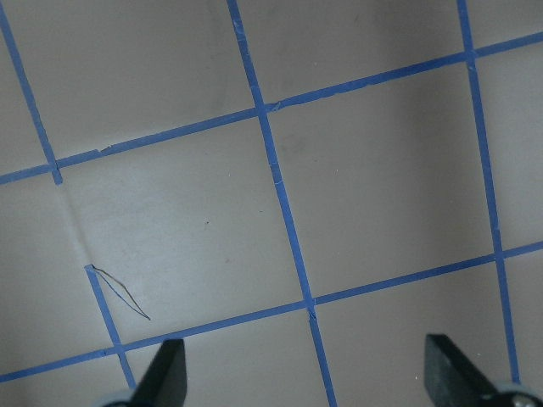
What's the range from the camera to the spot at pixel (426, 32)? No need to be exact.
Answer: The picture puts the spot at pixel (426, 32) at a depth of 43 cm.
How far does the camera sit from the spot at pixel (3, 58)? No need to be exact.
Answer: Measured from the camera, the spot at pixel (3, 58) is 43 cm away.
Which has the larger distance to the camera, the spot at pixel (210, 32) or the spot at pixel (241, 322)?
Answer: In this photo, of the spot at pixel (210, 32) and the spot at pixel (241, 322), the more distant one is the spot at pixel (241, 322).
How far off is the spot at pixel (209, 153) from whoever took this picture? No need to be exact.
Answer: Looking through the camera, the spot at pixel (209, 153) is about 45 cm away.
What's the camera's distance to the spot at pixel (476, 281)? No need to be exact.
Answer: Seen from the camera, the spot at pixel (476, 281) lies at a depth of 49 cm.
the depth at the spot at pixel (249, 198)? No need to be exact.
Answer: Relative to the camera, the spot at pixel (249, 198) sits at a depth of 46 cm.
